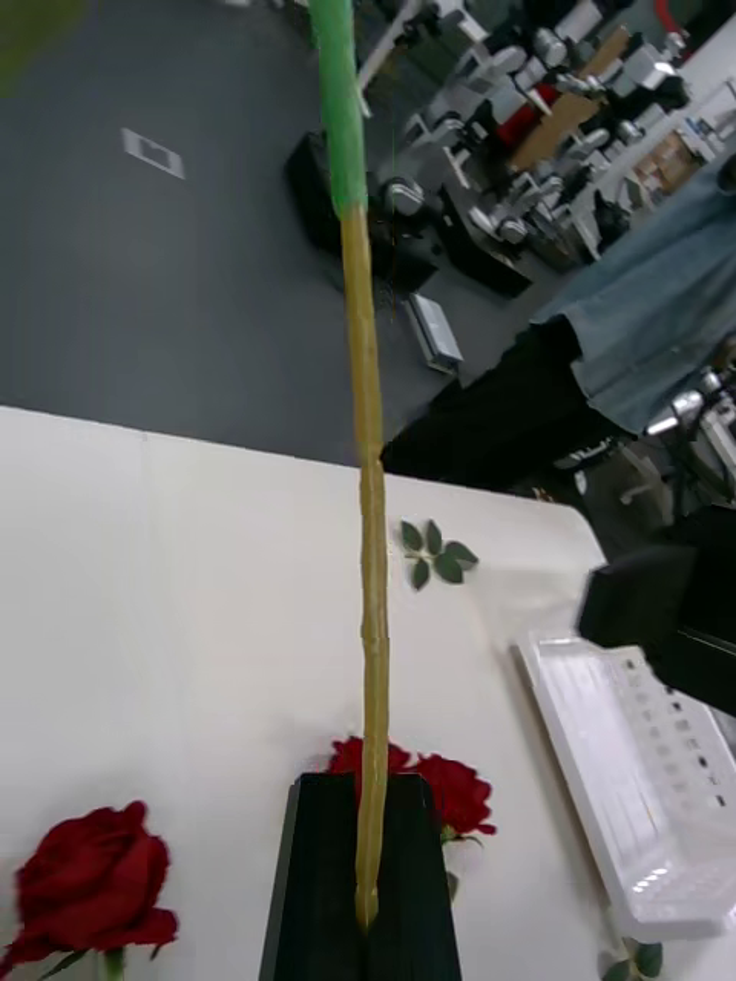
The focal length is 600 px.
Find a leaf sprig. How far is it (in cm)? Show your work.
Position in the image: (453, 563)
Endpoints: (435, 523), (445, 581)
Size in the image = sqrt((445 - 435)^2 + (581 - 523)^2) = 59 px
True size: about 8.1 cm
Distance = focal length * true size / size in the image = 600 * 8.1 / 59 = 82.4 cm
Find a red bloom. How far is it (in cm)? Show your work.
Position in the image: (106, 877)
Endpoints: (65, 822), (90, 948)
Size in the image = sqrt((90 - 65)^2 + (948 - 822)^2) = 128 px
True size: about 6.9 cm
Distance = focal length * true size / size in the image = 600 * 6.9 / 128 = 32.3 cm
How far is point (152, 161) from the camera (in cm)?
214.8
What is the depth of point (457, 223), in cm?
360.4
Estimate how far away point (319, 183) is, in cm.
257.0
